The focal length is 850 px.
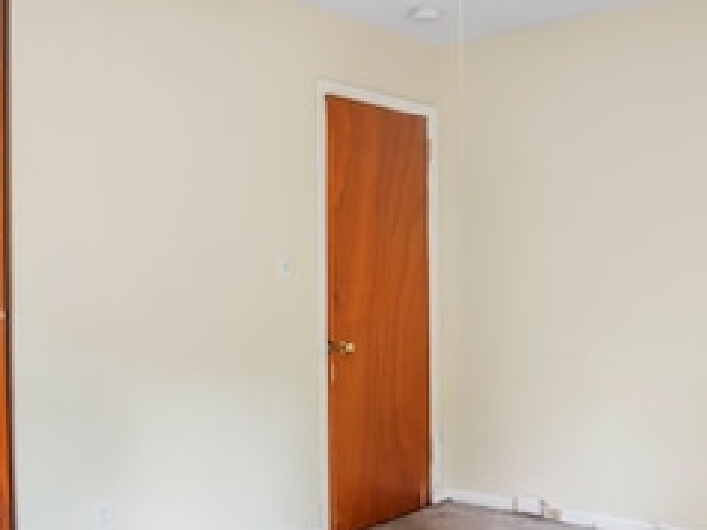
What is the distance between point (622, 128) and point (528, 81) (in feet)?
2.04

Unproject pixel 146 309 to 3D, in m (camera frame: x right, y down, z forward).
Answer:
(-0.83, 0.19, 3.49)

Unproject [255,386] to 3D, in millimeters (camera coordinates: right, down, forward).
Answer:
(-436, 558, 3879)

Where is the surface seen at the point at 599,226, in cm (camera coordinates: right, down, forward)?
(125, -19, 424)

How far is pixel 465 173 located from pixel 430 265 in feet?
1.82

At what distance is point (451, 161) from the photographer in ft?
15.9

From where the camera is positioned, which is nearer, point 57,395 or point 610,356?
point 57,395

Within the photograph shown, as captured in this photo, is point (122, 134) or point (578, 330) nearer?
point (122, 134)

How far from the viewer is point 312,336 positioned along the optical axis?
4.13 metres

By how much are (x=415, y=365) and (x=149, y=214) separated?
71.1 inches

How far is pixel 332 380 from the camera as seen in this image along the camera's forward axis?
421cm

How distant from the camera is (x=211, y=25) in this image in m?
3.77

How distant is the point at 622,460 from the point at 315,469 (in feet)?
4.97

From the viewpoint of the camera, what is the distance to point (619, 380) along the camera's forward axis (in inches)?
162

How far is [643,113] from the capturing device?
13.4 feet

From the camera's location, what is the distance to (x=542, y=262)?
4450mm

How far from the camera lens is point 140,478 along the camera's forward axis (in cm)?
343

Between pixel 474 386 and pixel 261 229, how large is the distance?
1.58 metres

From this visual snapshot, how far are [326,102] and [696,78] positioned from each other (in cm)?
176

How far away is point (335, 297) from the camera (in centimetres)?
425
